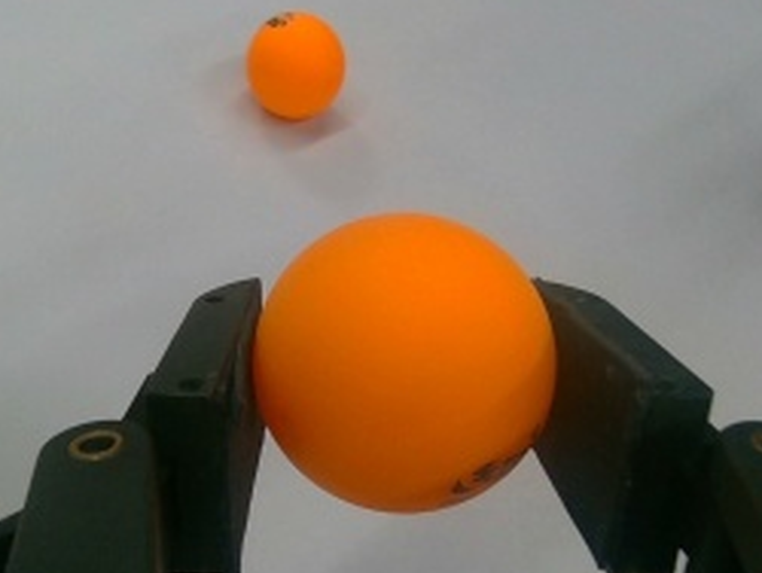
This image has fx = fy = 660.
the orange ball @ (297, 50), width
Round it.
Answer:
It measures about 4 cm.
